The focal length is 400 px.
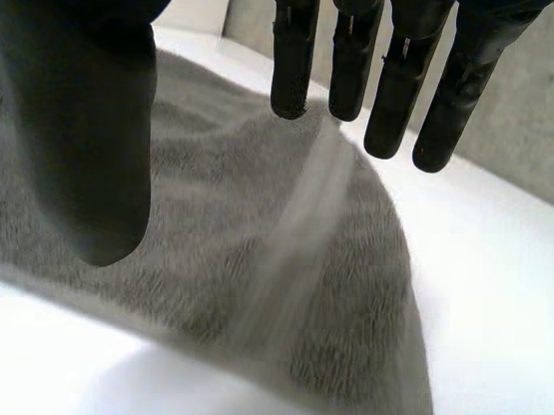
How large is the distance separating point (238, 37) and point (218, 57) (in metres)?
0.240

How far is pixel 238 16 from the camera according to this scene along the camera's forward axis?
90.2cm

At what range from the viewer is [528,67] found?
0.549 metres

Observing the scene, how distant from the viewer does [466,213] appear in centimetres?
45.4

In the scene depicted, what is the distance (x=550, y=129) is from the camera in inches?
21.44

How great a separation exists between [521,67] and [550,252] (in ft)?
0.933

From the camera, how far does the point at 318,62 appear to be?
2.555ft

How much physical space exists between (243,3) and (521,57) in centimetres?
59.0

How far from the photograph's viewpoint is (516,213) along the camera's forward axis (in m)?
0.496

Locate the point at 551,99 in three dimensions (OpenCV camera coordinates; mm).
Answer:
(384, -152, 538)

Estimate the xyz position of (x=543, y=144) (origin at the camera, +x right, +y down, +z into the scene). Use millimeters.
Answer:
(384, -91, 553)

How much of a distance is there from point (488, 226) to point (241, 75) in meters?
0.428

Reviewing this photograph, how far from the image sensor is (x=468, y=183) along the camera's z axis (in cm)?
53.8

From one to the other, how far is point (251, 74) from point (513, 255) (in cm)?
48.2

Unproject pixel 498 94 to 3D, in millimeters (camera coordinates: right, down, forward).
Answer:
(332, -170, 580)

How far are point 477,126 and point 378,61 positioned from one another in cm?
21.0

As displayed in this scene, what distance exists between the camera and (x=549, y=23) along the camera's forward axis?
1.723 feet

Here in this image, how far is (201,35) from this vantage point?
2.794ft
